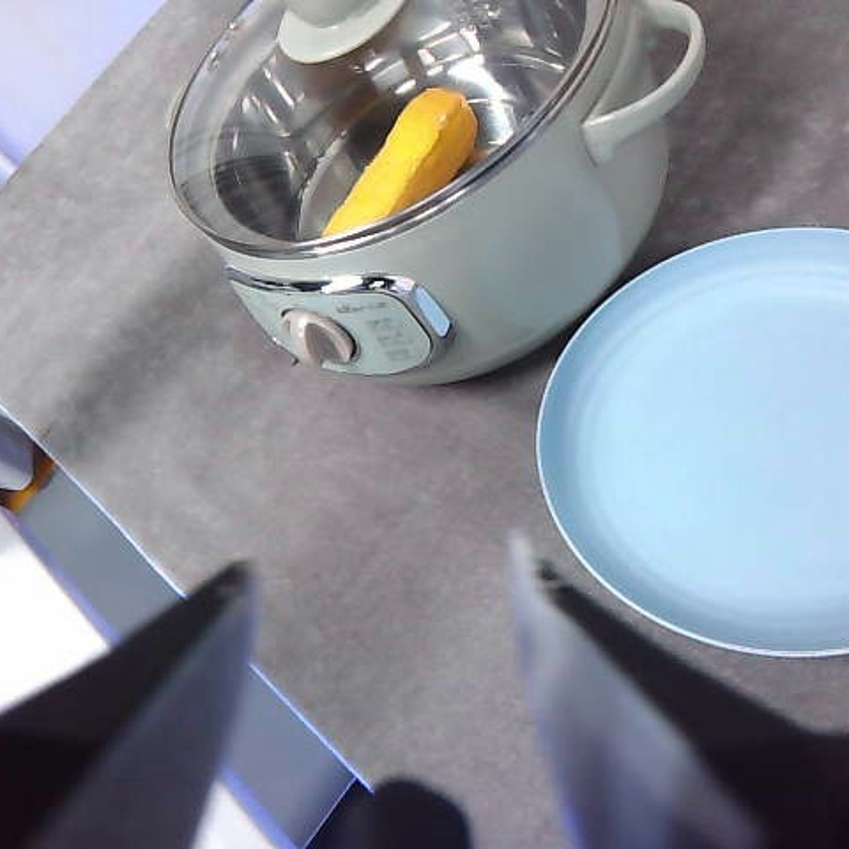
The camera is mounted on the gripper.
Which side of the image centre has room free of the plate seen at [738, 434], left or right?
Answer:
left
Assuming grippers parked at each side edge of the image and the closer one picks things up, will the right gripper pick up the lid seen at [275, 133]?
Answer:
no
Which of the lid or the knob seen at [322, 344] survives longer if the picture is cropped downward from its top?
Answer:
the knob
